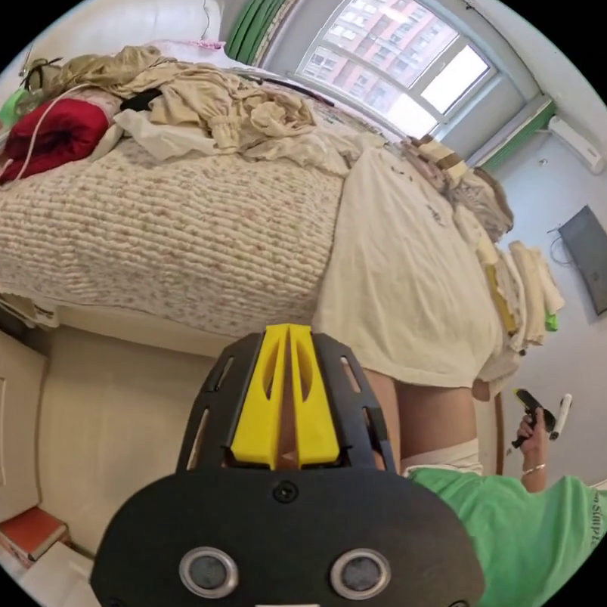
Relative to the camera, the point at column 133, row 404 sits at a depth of 47 cm.
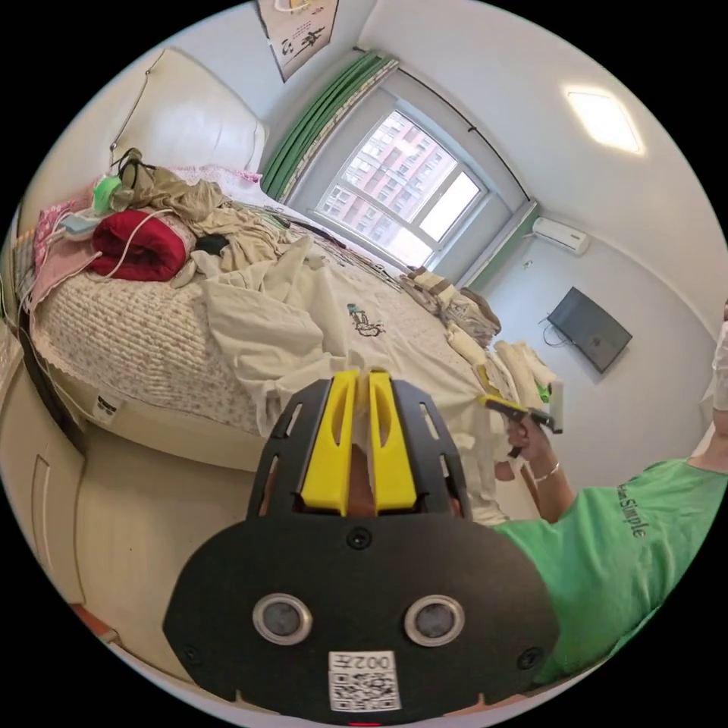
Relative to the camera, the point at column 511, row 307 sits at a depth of 252 cm.
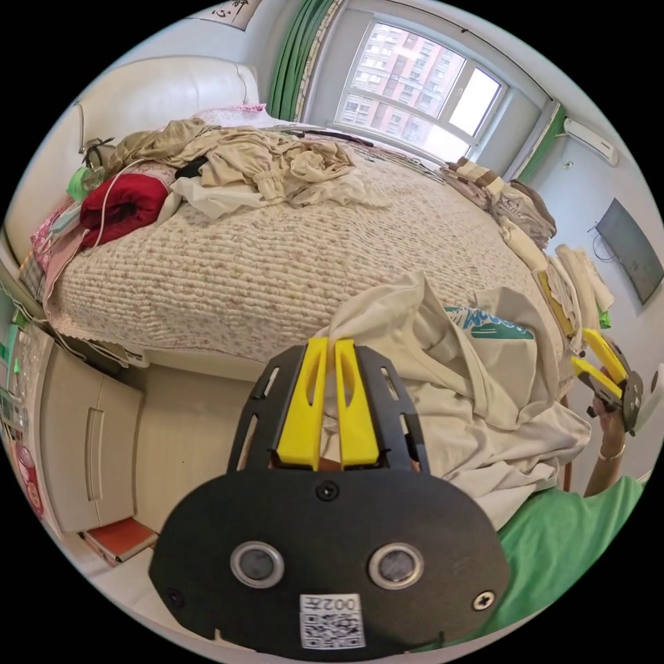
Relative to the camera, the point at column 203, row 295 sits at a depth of 20 cm.
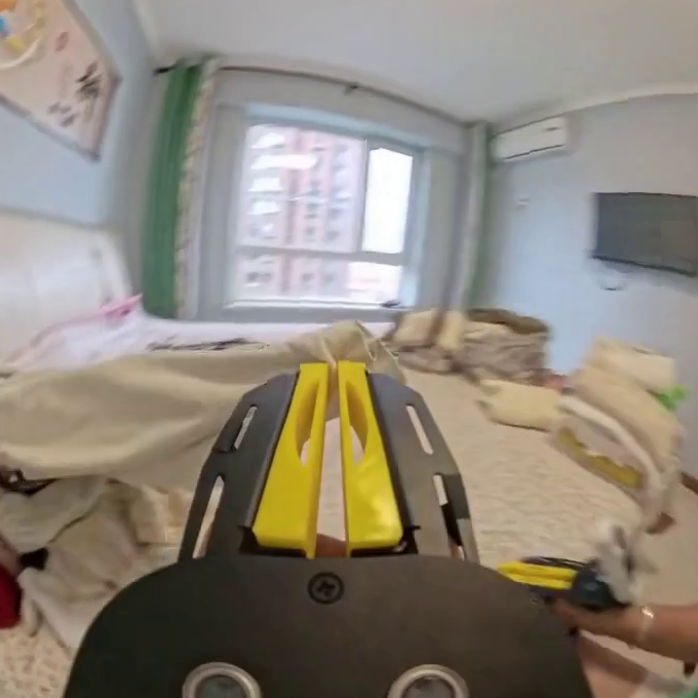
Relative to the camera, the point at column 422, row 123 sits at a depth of 235 cm.
